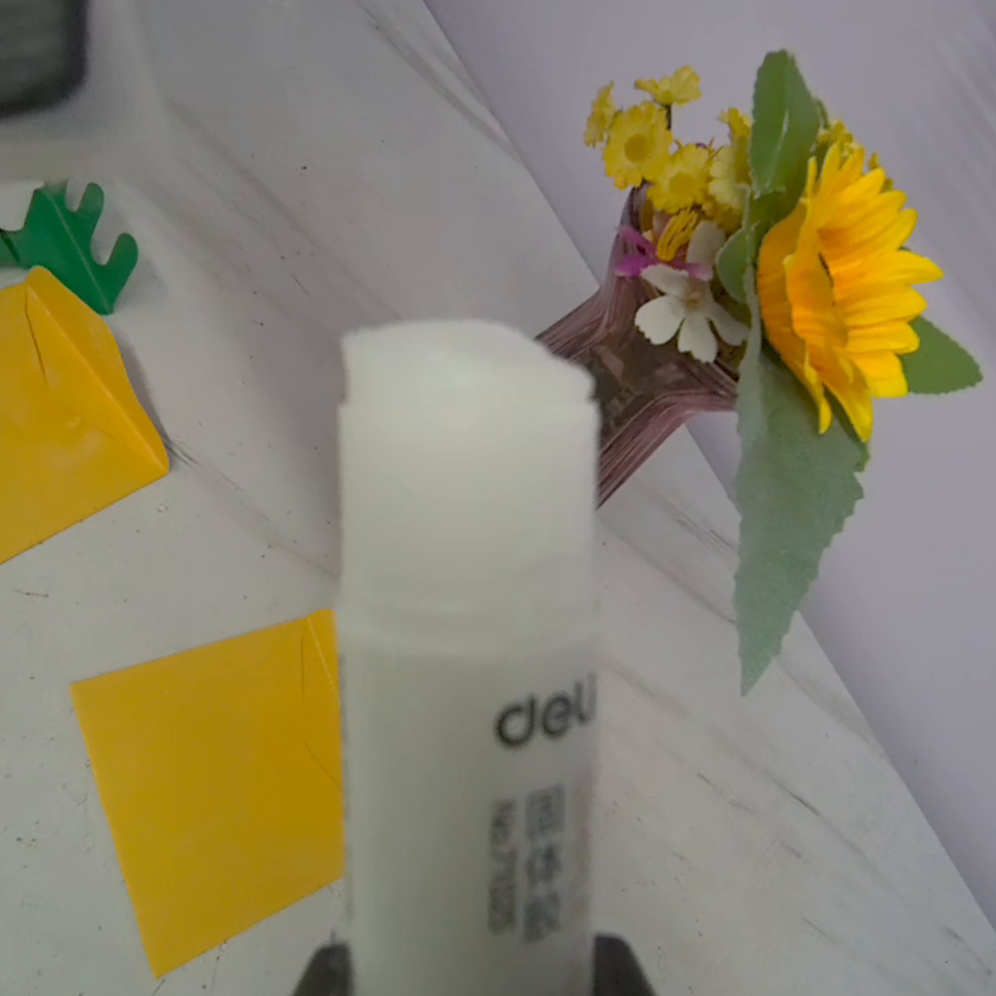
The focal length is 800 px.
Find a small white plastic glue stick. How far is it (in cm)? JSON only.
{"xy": [513, 757], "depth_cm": 6.7}
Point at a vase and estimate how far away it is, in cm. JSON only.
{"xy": [655, 386], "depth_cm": 30.0}
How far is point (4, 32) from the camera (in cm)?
7.1
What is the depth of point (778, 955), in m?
0.47
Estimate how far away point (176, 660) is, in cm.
35.0
